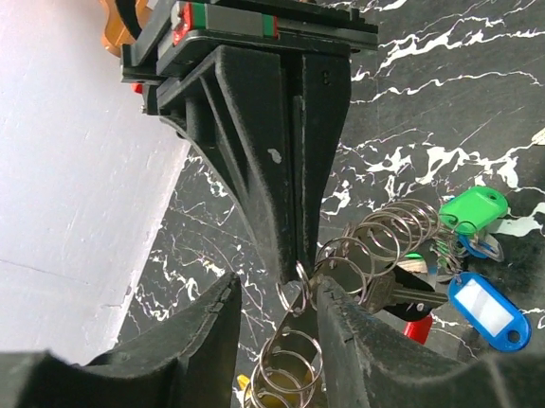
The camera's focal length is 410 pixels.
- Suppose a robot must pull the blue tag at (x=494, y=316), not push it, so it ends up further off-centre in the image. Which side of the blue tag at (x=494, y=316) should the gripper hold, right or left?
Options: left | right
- right
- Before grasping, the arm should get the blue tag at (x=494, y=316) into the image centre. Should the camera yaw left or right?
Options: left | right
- right
